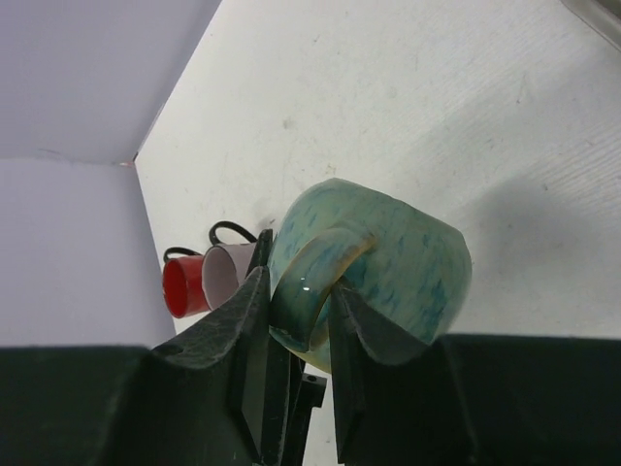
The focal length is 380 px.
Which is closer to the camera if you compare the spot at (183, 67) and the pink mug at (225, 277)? pink mug at (225, 277)
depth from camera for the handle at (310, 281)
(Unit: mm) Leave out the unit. 133
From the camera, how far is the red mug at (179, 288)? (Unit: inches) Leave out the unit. 22.9
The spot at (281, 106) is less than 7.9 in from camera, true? No
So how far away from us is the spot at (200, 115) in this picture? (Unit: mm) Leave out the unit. 648
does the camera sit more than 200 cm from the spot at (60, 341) No
